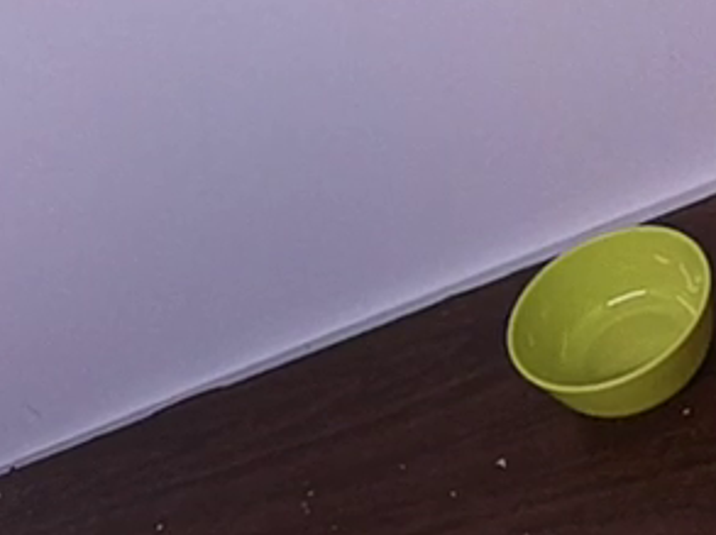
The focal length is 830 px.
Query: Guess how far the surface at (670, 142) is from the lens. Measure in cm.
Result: 51.2
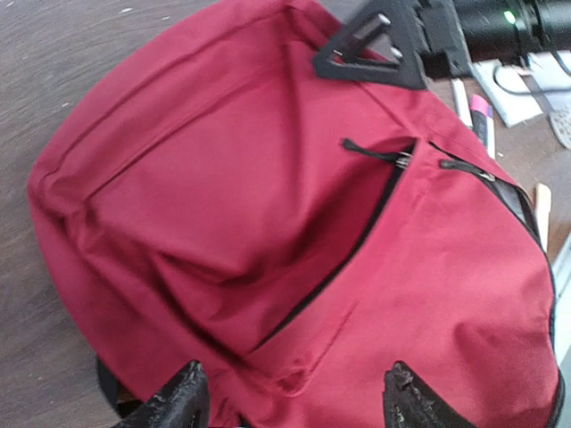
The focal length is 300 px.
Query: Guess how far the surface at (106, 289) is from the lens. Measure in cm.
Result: 15.9
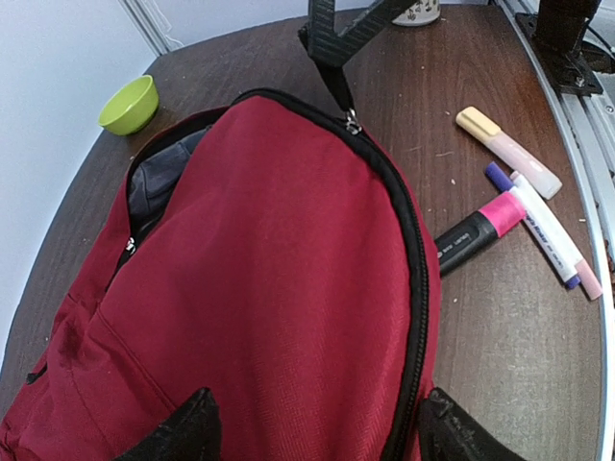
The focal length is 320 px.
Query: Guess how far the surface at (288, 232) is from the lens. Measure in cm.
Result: 13.1
